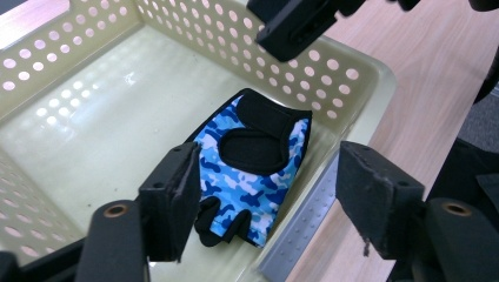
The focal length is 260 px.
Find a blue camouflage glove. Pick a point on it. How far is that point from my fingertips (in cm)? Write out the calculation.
Where the fingertips would meet: at (271, 158), depth ≈ 11.4 cm
Blue camouflage glove: at (252, 138), depth ≈ 20.8 cm
Forward = object depth - fingertip depth = 20.8 - 11.4 = 9.4 cm
Right of the fingertips ≈ -0.7 cm
Down from the fingertips ≈ -1.0 cm
Distance = √(forward² + right² + down²) = √(9.4² + (-0.7)² + (-1.0)²) = 9.5 cm
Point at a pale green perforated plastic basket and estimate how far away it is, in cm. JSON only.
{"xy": [121, 73], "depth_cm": 26.8}
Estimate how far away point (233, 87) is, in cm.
25.8
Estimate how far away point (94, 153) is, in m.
0.225
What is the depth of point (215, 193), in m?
0.186
